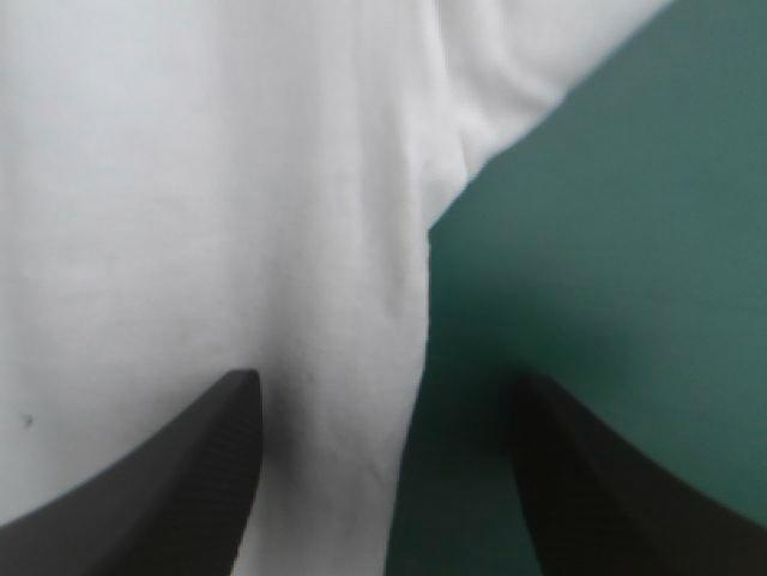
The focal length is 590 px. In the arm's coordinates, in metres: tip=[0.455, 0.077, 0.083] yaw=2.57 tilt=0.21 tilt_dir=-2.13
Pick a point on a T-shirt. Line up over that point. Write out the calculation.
T-shirt: pixel (181, 181)
Spot straight below the gripper: (388, 413)
Gap right in the image ≈ -0.042 m
Gap up in the image ≈ 0.047 m
Image right, in the arm's axes = (cos(yaw), sin(yaw)) = (cos(2.57), sin(2.57)) = (-0.841, 0.541)
Image up, in the arm's axes = (-sin(yaw), cos(yaw)) = (-0.541, -0.841)
Move = gap right × image right + gap up × image up = -0.042 × (-0.841, 0.541) + 0.047 × (-0.541, -0.841) = (0.010, -0.062) m
Target = tip + move = (0.455, 0.077) + (0.010, -0.062) = (0.465, 0.015) m
Length of the move = √(0.010² + (-0.062)²) = 0.063 m
Lined up to begin with (within 0.02 m)? 0.063 ≥ 0.02, so no
